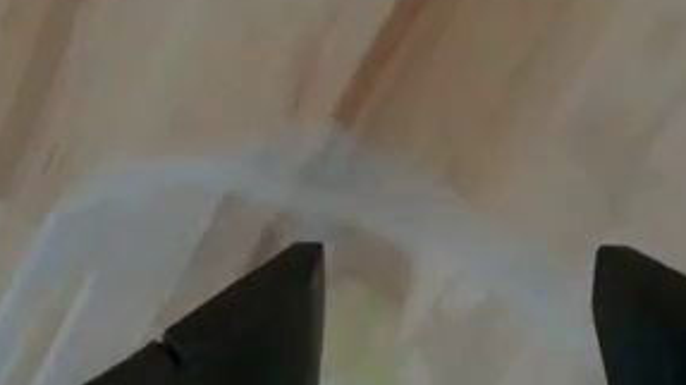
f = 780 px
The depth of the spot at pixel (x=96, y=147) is 0.204 meters.
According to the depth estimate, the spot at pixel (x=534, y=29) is 0.179 meters from the camera.
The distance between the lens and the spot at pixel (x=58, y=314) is 0.221 meters.
